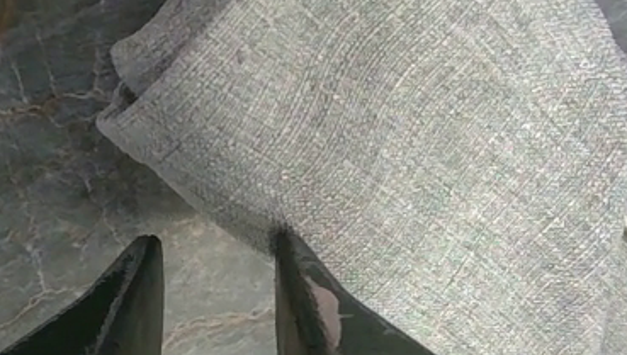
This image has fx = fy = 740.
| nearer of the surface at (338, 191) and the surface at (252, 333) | The surface at (338, 191). |
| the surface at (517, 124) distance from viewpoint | 153mm. |
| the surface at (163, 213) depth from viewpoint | 155mm. |
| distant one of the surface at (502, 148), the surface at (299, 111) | The surface at (502, 148). |
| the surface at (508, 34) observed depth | 143mm. |
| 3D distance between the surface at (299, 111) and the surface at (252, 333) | 69mm. |
